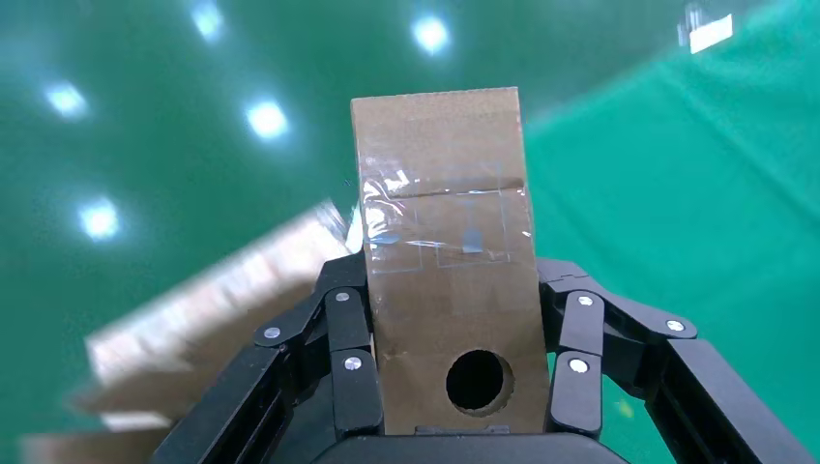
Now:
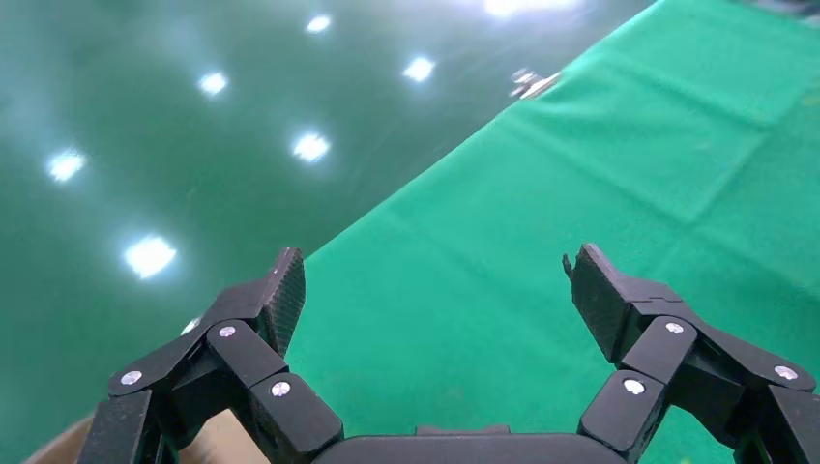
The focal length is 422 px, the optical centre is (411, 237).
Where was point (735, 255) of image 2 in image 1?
out of view
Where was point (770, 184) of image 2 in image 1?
out of view
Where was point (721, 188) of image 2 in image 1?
out of view
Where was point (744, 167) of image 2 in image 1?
out of view
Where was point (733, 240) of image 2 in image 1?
out of view
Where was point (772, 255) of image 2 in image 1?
out of view
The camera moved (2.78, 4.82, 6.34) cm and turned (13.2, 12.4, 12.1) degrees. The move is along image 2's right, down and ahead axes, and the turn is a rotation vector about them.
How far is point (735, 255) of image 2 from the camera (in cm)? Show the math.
In image 1: out of view, so can't triangulate
Depth by eye ≈ 54.3 cm
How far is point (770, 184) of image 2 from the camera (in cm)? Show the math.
In image 1: out of view, so can't triangulate
Depth by eye ≈ 60.7 cm
